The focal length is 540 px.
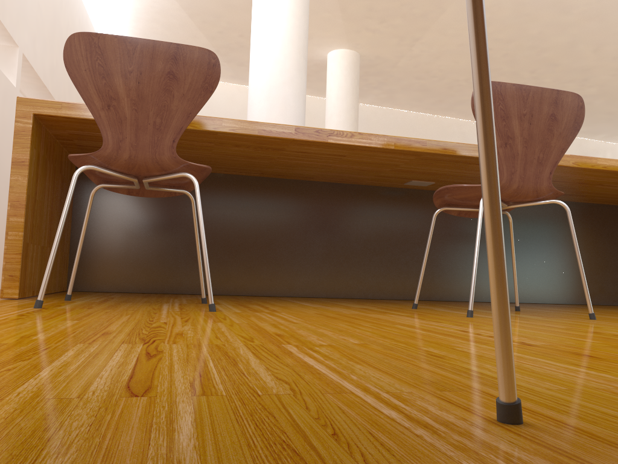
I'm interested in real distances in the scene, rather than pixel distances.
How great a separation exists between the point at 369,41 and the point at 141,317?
20.1 feet

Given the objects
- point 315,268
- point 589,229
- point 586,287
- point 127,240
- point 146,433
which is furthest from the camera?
point 589,229

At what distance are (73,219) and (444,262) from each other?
1760 millimetres

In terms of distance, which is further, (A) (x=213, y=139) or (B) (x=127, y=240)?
(B) (x=127, y=240)

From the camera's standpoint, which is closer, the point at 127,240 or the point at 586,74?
the point at 127,240

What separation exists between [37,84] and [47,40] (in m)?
0.34

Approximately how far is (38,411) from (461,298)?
8.41 ft

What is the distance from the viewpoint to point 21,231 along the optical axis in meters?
1.59

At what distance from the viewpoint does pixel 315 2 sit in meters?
5.76

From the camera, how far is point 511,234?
75.8 inches

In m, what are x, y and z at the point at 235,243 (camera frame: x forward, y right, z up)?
(2.46, -0.34, -0.05)

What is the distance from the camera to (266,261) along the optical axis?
2.49 meters

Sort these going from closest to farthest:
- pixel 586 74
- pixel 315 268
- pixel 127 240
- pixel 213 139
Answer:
pixel 213 139 < pixel 127 240 < pixel 315 268 < pixel 586 74

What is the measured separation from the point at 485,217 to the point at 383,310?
4.48 feet

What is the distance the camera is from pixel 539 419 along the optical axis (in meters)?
0.38

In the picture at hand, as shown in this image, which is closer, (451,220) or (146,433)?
(146,433)

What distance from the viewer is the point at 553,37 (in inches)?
248

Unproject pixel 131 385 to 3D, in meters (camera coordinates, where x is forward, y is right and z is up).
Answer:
(0.45, -0.15, -0.13)

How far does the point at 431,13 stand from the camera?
594 centimetres

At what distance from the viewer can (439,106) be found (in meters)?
8.57

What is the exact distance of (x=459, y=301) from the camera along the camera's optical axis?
2703mm

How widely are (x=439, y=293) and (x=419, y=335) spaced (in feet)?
5.95

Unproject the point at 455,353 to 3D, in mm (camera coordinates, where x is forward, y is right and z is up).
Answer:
(721, 198, -164)
